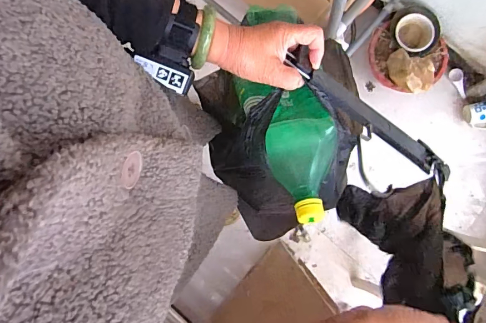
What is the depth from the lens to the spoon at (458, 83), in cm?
138.0
